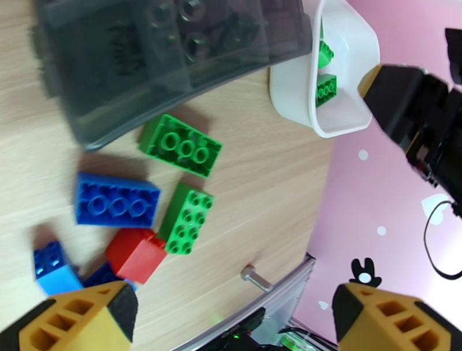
Which half of the photo would you search to find the red lego at pixel column 135, row 253, left or right?
A. left B. right

A.

Taking image rows numbered from the bottom, is the row of the green lego at pixel column 169, row 140 minus the row of the blue brick at pixel column 103, row 276 positive or negative?
A. positive B. negative

A.

